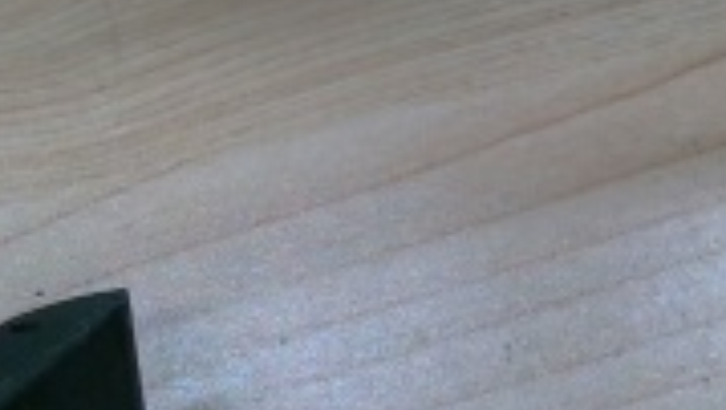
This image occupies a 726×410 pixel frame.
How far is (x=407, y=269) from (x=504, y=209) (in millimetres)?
15

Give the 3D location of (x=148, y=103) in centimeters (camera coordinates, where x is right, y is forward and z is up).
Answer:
(-2.9, 12.8, 1.4)

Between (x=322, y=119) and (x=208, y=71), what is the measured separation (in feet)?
0.062

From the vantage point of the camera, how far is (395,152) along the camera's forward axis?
0.391ft

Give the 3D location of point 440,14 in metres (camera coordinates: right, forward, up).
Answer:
(0.012, 0.131, 0.028)

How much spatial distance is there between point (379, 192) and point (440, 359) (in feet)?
0.081

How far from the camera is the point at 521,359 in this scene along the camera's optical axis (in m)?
0.102

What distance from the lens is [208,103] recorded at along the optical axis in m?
0.127

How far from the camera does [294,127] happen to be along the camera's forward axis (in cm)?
12.3

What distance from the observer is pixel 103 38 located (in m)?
0.135

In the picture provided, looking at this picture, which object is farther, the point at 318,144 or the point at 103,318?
the point at 318,144

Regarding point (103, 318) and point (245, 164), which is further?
point (245, 164)

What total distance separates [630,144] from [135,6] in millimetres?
75

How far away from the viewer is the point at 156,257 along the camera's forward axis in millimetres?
114

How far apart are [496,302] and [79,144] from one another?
61 millimetres

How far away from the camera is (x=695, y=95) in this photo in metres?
0.119

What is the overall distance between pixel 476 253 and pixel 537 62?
0.032 meters

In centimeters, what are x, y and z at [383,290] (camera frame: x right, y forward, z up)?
(0.3, 10.9, -1.1)

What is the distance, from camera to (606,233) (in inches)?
4.31

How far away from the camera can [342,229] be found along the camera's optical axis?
0.114m
